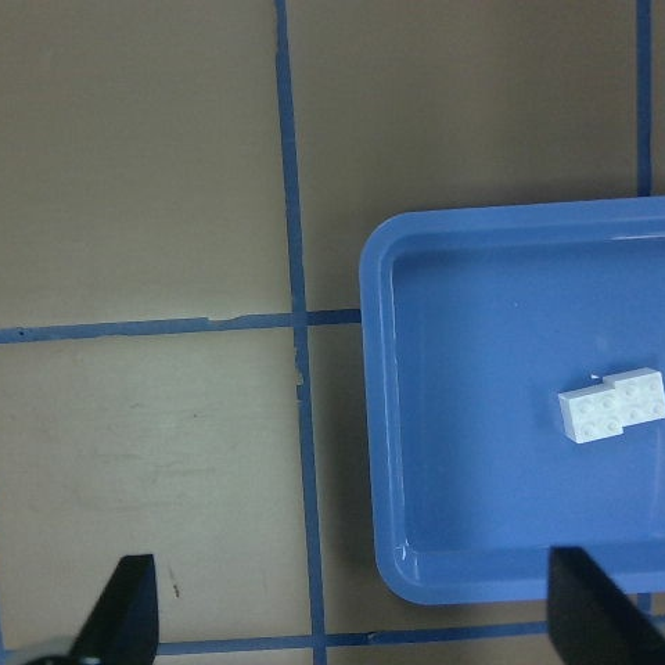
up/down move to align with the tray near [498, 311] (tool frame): up: 4 centimetres
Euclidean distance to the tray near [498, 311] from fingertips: 32 centimetres
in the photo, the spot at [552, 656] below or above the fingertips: below
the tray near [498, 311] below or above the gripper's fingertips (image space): above
